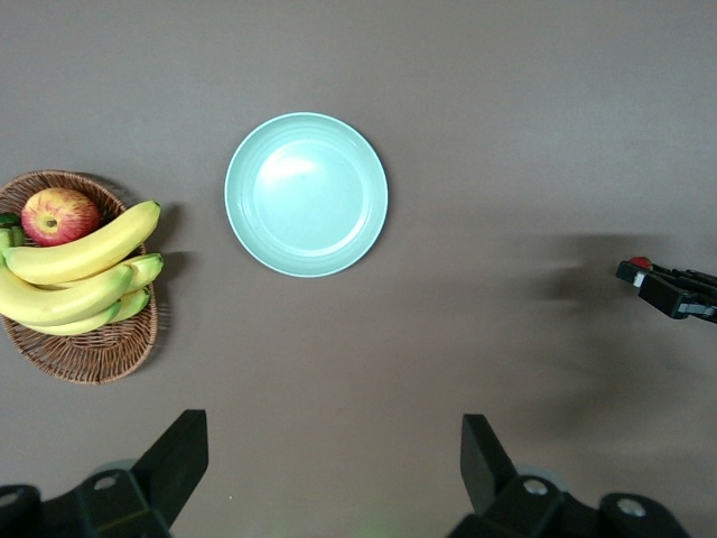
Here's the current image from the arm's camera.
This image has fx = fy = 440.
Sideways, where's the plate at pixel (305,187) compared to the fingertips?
6.1 cm to the left.
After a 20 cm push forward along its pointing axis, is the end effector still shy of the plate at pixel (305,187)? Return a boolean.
True
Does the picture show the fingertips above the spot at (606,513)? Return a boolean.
True.
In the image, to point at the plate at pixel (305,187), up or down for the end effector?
Move the hand up.
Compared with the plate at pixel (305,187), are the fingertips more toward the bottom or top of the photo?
The fingertips are nearer the bottom of the photo than the plate at pixel (305,187).
